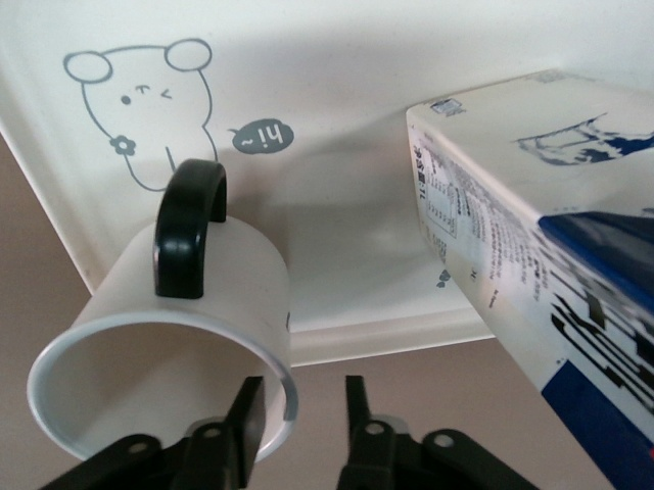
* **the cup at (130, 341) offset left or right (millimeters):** left: 84
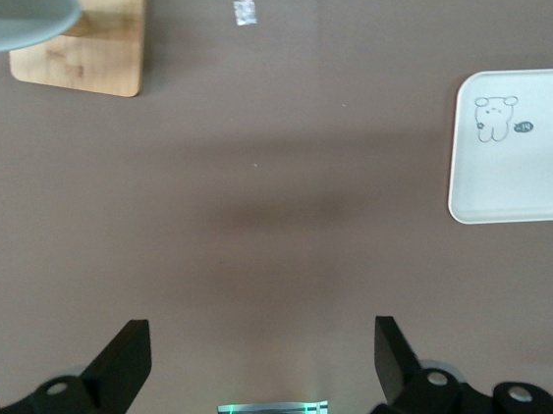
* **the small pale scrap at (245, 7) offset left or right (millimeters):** left: 45
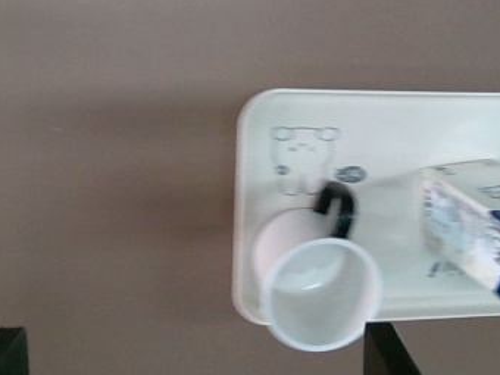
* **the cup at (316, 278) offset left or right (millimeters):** right: 85
